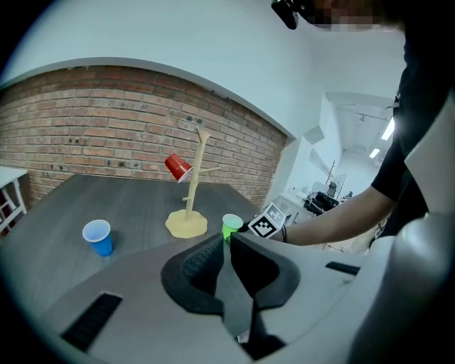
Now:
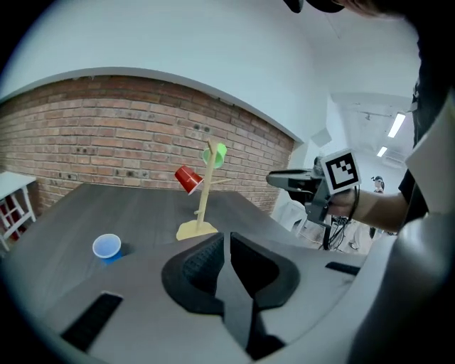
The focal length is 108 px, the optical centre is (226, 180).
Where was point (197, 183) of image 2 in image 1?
[186, 170]
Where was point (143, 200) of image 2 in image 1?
[134, 190]
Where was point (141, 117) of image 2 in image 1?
[134, 108]
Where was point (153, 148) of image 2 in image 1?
[145, 138]
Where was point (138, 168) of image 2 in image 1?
[129, 158]
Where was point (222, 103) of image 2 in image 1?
[216, 96]
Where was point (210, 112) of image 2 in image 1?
[204, 104]
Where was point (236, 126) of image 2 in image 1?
[229, 119]
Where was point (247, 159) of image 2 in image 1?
[239, 152]
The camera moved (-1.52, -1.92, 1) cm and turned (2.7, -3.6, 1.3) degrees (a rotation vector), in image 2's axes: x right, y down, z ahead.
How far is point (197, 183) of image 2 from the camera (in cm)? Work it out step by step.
Match in image 1: (186, 170)
Lens distortion: small
Corrected for the turn = (186, 170) rotated by (-2.7, 3.6, -1.3) degrees = (194, 176)
Shift in y = 176 - 183 = -7 px, too small to triangulate
Depth by eye ≈ 31.3 cm
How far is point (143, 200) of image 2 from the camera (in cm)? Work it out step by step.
Match in image 1: (134, 190)
Lens distortion: too large to triangulate
Depth by eye ≈ 49.6 cm
